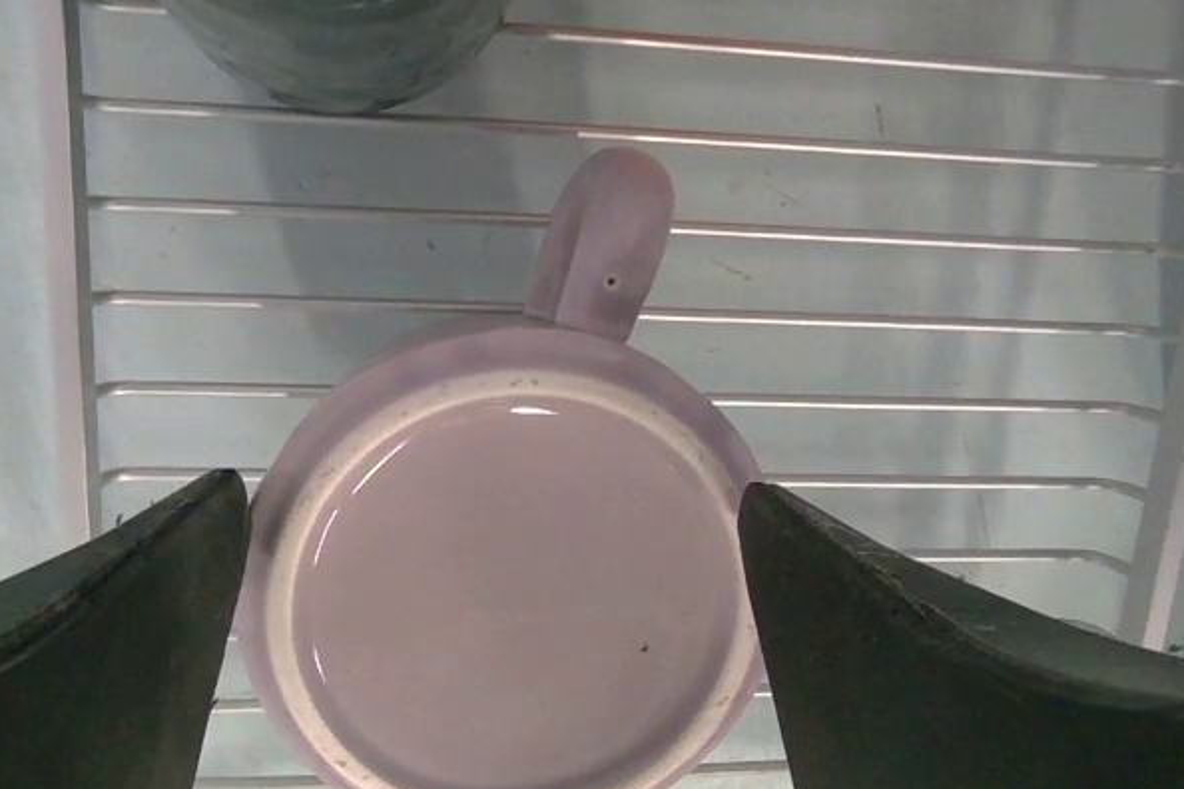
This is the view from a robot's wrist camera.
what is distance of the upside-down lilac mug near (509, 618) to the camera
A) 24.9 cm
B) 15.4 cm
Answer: B
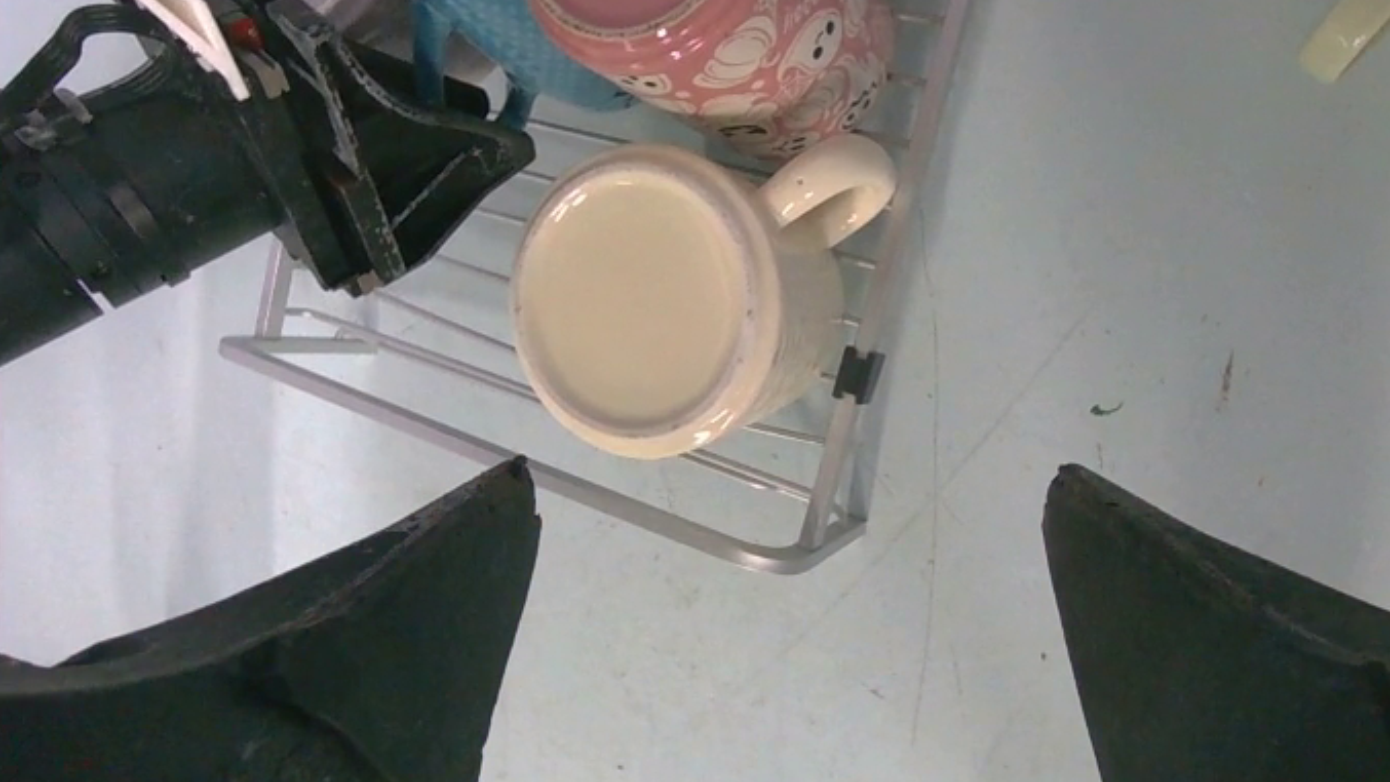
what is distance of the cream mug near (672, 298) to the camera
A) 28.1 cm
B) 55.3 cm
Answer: A
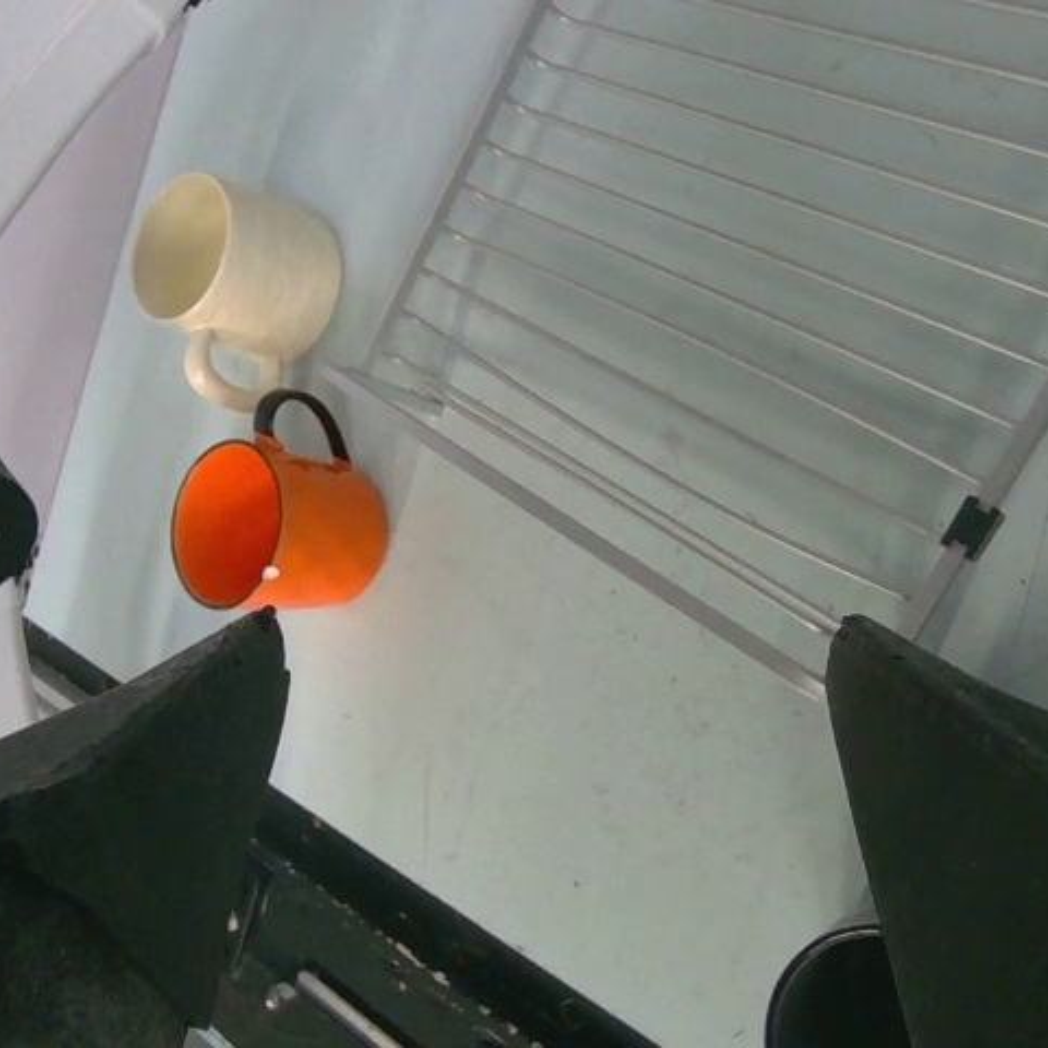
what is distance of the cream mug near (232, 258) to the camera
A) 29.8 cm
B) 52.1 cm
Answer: B
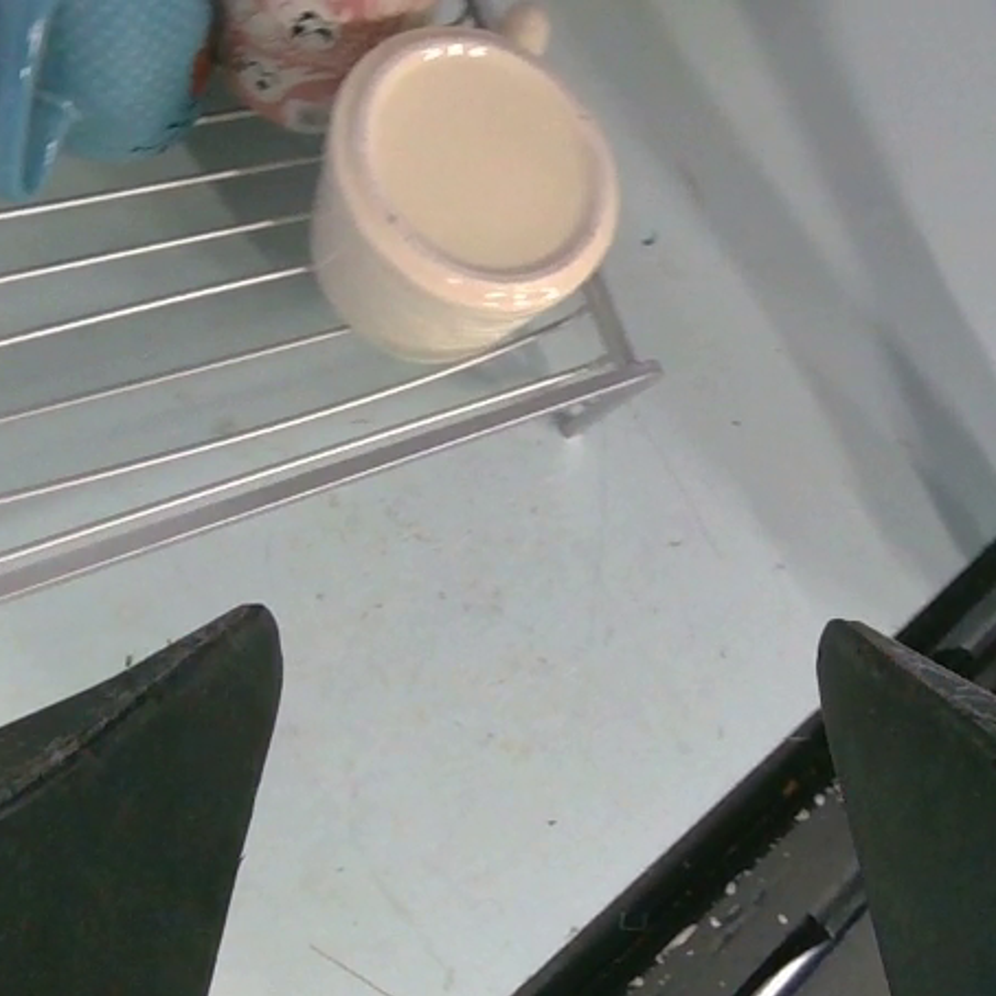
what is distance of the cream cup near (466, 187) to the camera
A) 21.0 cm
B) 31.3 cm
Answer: B
